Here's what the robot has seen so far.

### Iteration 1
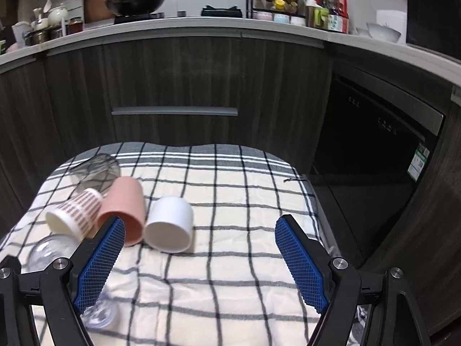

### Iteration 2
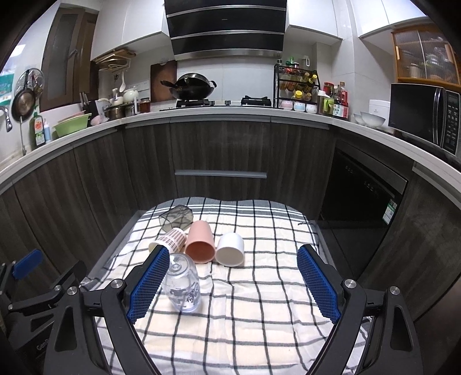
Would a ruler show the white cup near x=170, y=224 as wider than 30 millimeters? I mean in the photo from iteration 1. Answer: Yes.
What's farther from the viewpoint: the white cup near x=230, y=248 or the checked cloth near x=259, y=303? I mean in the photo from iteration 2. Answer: The white cup.
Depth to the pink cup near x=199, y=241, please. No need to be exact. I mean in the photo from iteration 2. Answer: 395 millimeters.
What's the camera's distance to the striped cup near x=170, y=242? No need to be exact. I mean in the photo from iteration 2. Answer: 401 millimeters.
